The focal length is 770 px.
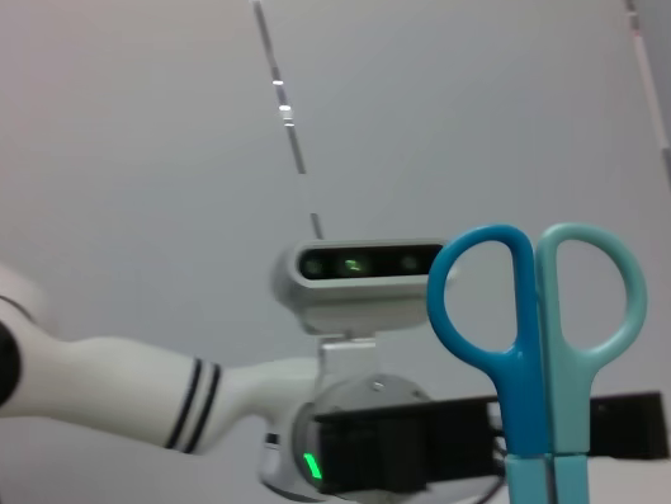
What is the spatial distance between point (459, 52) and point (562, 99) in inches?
5.04

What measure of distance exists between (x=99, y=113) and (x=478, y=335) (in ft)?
1.579

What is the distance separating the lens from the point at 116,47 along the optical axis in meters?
0.836

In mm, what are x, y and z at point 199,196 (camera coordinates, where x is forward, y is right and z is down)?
(843, -147, -61)

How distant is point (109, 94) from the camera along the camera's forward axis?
32.89 inches

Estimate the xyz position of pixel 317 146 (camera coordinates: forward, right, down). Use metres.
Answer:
(0.851, -0.020, -0.116)

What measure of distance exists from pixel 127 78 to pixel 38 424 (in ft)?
1.248

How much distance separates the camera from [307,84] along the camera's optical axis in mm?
850

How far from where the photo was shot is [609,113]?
2.845 feet

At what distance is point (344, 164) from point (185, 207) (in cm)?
17.9

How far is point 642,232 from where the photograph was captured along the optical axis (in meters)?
0.872

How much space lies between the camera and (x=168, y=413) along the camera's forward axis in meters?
0.465

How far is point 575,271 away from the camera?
0.868 metres

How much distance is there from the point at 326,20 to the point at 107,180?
0.294m

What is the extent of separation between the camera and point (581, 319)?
869 mm

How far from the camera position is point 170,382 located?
18.47 inches

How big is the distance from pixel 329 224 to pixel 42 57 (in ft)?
1.140

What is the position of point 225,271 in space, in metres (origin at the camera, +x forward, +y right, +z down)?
(0.845, -0.121, 0.021)
